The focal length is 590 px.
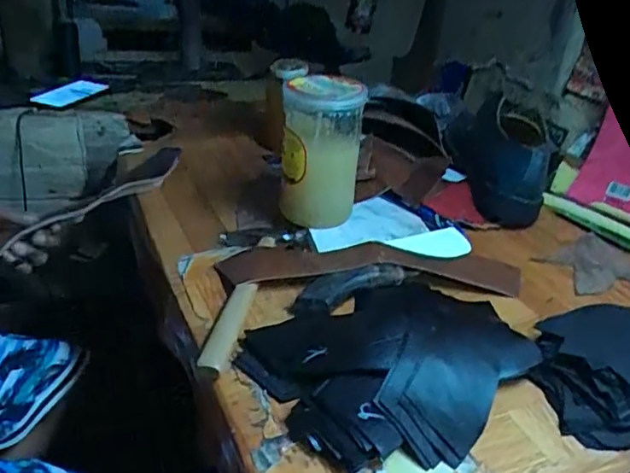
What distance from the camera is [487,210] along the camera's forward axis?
80.3cm

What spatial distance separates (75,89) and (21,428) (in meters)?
0.749

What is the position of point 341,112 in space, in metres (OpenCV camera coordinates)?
(0.031, -0.144, 0.686)

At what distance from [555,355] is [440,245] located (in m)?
0.224

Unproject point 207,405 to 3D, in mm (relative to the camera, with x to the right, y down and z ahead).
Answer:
(-163, 256, 893)

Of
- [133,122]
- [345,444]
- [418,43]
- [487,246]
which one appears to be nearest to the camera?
[345,444]

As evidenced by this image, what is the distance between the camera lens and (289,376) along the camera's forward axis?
20.16 inches

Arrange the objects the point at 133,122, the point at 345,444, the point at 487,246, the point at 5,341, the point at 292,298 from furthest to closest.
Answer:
the point at 133,122
the point at 5,341
the point at 487,246
the point at 292,298
the point at 345,444

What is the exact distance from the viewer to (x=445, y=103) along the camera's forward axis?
1.142 meters

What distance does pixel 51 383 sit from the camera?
33.14 inches

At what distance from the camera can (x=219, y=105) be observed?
129.7 cm

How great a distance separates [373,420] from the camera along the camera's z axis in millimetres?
465

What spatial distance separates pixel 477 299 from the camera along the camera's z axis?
649mm

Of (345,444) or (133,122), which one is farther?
(133,122)

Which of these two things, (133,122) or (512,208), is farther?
(133,122)

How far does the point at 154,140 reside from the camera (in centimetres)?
107.6

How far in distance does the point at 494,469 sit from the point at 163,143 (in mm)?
783

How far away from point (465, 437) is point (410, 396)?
53 mm

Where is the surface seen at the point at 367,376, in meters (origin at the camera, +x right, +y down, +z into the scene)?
(0.044, 0.117, 0.492)

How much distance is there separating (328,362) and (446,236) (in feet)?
0.973

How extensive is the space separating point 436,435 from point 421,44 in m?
1.112

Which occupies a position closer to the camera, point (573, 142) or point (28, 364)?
point (28, 364)

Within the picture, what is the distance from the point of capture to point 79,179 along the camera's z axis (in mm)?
1172
